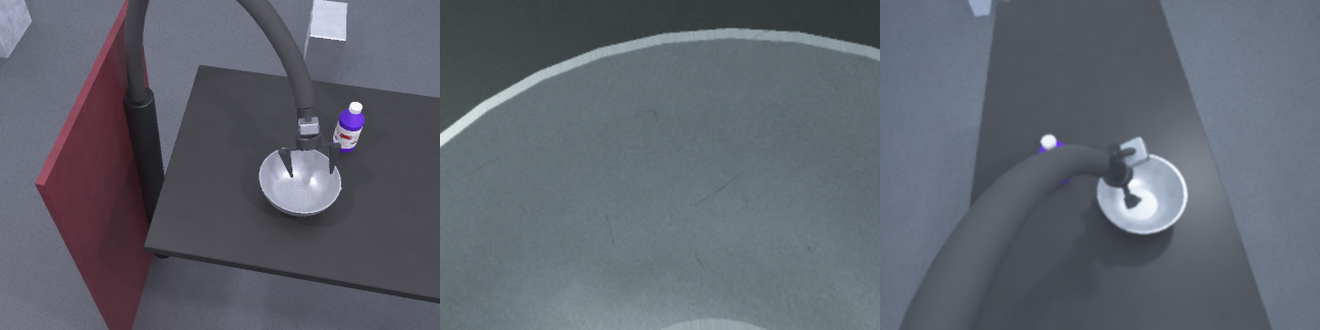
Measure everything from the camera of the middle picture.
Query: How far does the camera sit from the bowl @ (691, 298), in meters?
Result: roughly 0.223 m
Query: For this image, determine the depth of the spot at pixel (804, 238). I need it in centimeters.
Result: roughly 21.6 cm
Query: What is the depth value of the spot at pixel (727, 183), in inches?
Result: roughly 8.5 in
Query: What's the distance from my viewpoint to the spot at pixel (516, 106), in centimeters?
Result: roughly 18.4 cm
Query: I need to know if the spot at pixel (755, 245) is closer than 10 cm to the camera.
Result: no
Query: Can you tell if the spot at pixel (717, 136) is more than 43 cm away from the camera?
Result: no
